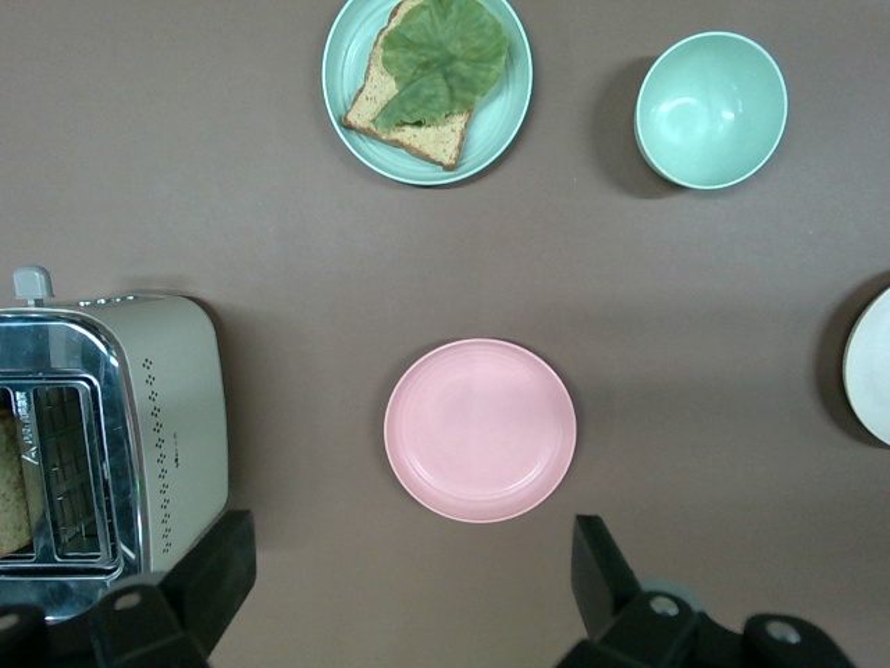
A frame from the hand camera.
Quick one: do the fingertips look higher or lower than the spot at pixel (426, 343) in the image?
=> Lower.
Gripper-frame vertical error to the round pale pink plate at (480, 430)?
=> Down 7.1 centimetres.
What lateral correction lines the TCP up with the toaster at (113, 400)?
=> Left 24.2 centimetres.
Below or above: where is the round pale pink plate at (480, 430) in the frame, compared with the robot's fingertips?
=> Above.
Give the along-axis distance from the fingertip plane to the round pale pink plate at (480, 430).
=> 40.8 centimetres.
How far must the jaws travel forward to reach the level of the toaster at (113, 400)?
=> 23.6 centimetres.
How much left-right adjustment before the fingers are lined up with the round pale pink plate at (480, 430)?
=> Right 4.3 centimetres.
